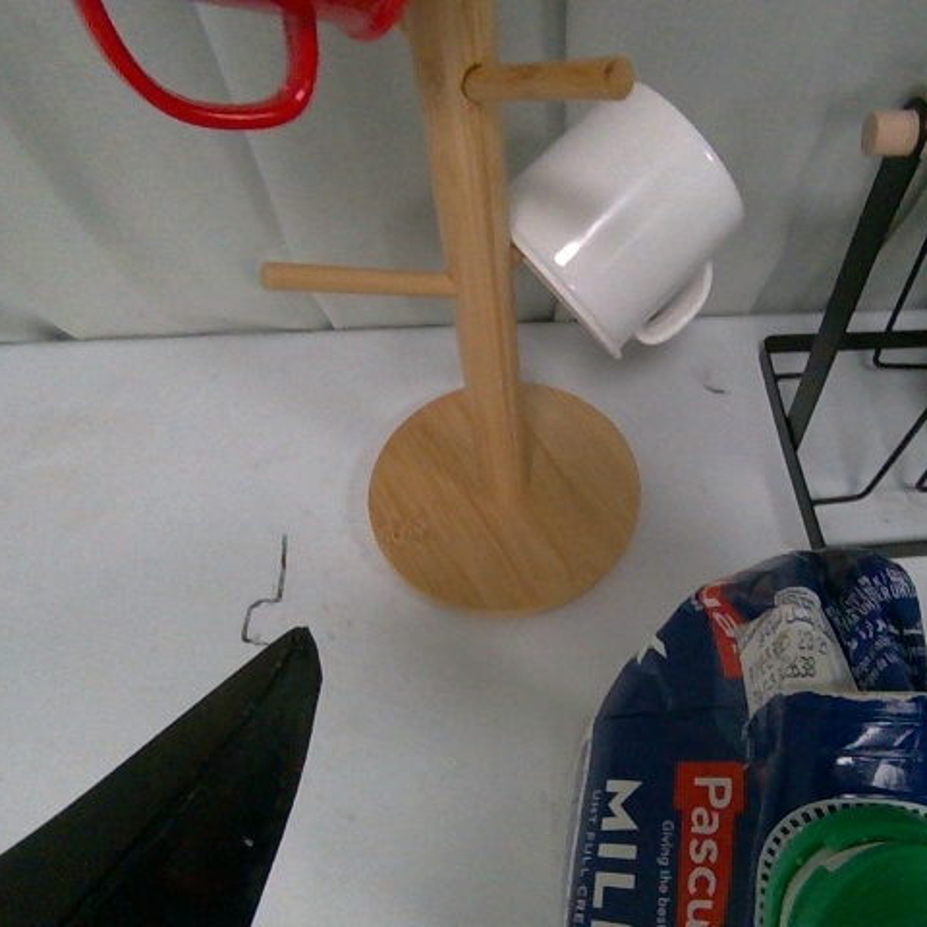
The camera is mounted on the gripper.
Am I, at my fingertips, closer than 7 cm to the milk located at (781, 775)? (Y/N)
Y.
